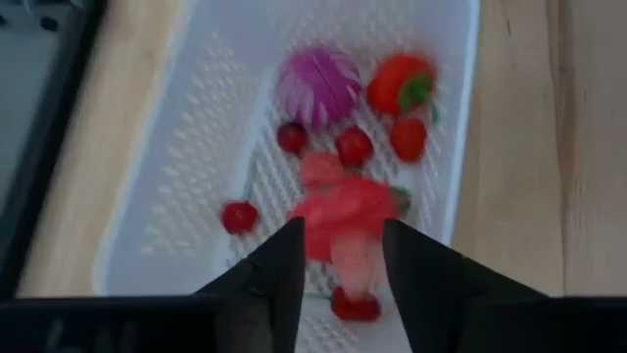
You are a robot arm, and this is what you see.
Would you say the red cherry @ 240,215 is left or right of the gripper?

left

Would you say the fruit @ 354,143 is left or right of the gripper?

right

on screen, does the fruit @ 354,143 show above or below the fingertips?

above

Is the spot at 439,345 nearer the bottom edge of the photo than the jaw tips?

yes

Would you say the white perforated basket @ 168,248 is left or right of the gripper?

left

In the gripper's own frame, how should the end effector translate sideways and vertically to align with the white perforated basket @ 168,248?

10.3 cm left, 5.3 cm down

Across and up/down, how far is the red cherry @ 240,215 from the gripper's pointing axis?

6.1 cm left, 4.0 cm down

